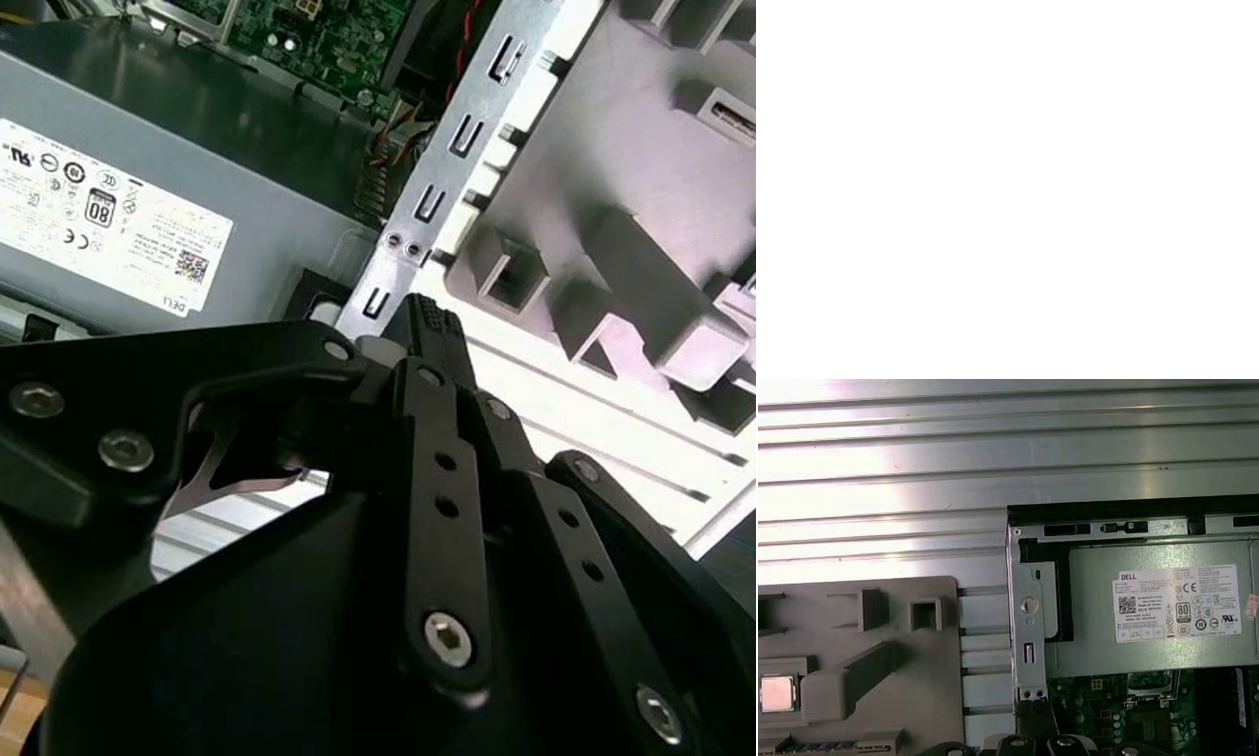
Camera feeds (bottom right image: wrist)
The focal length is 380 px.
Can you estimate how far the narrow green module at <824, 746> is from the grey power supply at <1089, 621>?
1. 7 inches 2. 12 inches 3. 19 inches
2. 12 inches

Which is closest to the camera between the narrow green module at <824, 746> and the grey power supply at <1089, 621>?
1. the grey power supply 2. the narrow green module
1. the grey power supply

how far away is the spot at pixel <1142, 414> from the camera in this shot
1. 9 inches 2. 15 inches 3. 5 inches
2. 15 inches

